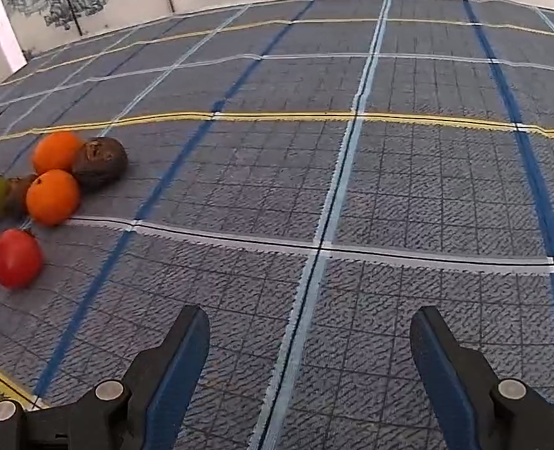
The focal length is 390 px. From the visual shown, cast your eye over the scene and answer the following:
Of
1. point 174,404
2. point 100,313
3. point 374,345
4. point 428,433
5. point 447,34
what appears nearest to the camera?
point 174,404

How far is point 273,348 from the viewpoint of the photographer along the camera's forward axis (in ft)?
0.454

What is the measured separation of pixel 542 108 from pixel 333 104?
0.483 ft

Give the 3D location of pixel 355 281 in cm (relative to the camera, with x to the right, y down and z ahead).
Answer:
(3.1, 2.3, 15.1)

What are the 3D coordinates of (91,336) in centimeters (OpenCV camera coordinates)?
(-8.4, 5.0, 15.6)

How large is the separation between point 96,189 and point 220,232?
10.7 cm

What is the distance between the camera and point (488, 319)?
4.94 inches

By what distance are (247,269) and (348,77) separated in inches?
7.21

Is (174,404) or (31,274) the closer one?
(174,404)

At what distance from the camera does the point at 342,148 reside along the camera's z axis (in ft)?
0.703

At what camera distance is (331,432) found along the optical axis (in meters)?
0.112

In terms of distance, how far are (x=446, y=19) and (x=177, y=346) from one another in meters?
0.416

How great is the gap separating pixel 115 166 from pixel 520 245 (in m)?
0.230

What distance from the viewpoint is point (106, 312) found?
164 millimetres

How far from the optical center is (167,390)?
80 millimetres

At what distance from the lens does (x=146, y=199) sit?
217mm

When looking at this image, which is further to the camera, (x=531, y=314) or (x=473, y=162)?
(x=473, y=162)

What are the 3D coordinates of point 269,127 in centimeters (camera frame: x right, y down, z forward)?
(-0.5, -6.3, 24.6)

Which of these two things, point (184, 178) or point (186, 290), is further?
point (184, 178)

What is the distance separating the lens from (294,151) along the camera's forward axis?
0.221 metres

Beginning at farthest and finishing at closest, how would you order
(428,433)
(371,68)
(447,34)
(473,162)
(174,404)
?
(447,34), (371,68), (473,162), (428,433), (174,404)

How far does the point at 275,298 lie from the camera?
154 mm

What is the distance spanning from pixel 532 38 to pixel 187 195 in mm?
358
